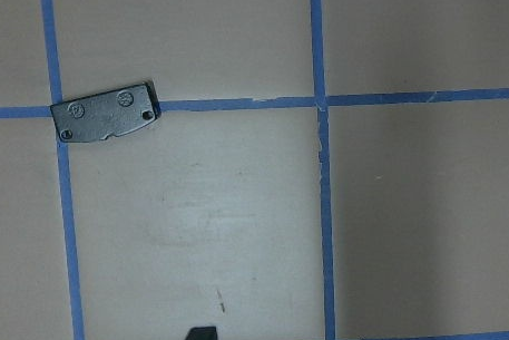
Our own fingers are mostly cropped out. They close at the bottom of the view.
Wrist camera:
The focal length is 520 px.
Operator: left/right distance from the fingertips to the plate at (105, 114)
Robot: For the plate at (105, 114): 8.6 in left.
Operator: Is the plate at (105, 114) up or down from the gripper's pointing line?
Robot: Move the gripper up.
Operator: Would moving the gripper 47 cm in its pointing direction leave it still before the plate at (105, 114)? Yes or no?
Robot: no
